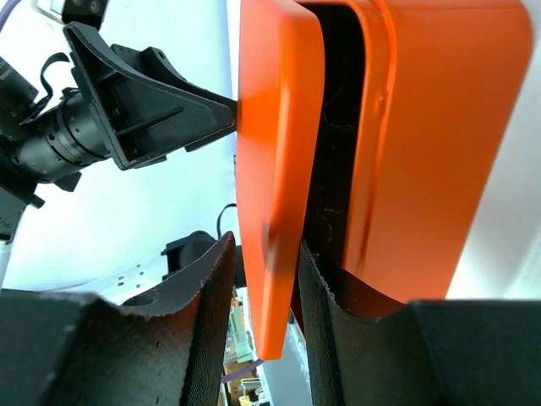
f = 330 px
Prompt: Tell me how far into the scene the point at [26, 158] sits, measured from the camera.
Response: Maybe 28.3 centimeters.

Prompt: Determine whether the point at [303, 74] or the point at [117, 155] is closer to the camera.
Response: The nearer one is the point at [303, 74].

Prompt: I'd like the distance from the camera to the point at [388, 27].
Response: Roughly 9.8 centimeters from the viewpoint.

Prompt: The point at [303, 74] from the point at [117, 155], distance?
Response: I'd say 17.7 centimeters.

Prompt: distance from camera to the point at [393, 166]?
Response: The camera is 11.8 centimeters from the point at [393, 166].

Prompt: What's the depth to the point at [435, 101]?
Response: About 11.0 centimeters.

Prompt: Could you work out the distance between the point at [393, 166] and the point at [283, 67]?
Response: Looks like 5.2 centimeters.

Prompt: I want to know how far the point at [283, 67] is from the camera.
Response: Looks like 10.2 centimeters.

